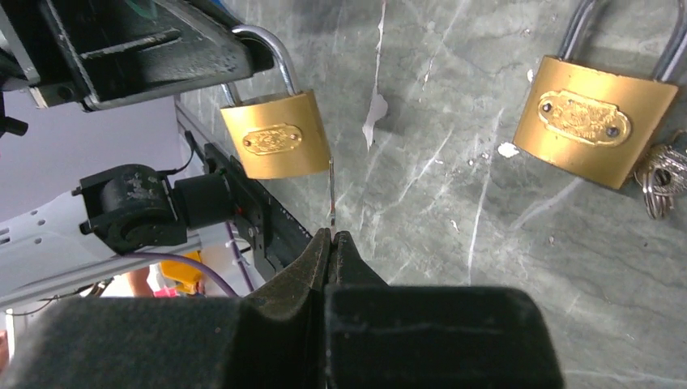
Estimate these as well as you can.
How far away does pixel (x=164, y=256) sit from the point where this was shot? Give it in mm.
Roughly 377 millimeters.
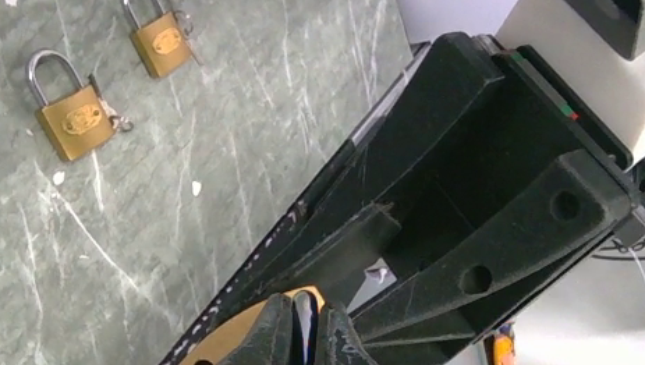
How far away does pixel (x=470, y=227) sit from the point where this was shot? Give it in mm.
Roughly 201 millimeters.
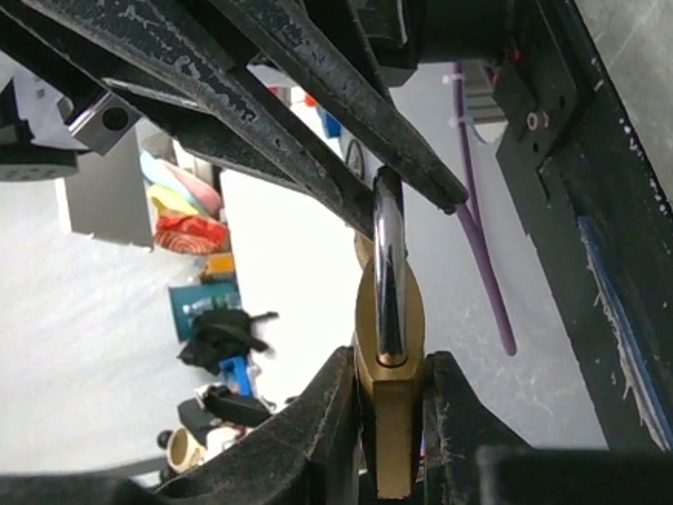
How far away does pixel (x=234, y=302) sit from the point where this was shot? Give it in mm.
Roughly 2751 millimeters.
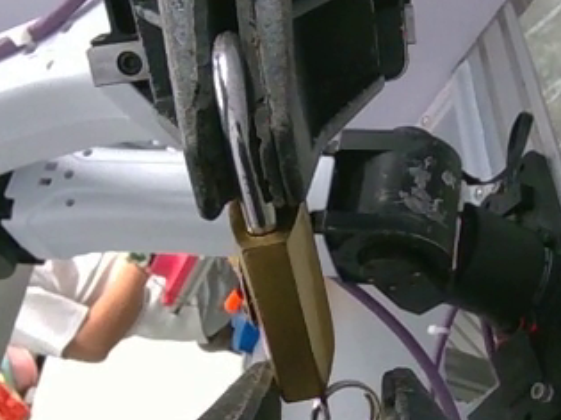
How far away does pixel (x=558, y=130) sit from the point where this was shot? Give it in mm.
Roughly 525 millimeters.
